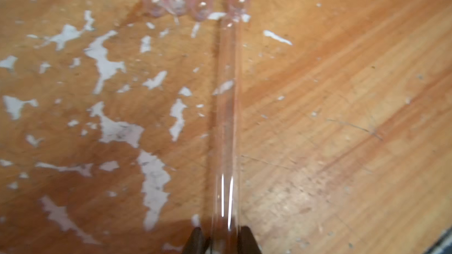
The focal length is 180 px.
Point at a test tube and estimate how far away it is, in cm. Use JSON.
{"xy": [225, 218], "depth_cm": 9.8}
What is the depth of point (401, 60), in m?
0.12
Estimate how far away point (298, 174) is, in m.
0.11
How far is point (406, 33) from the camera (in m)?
0.13
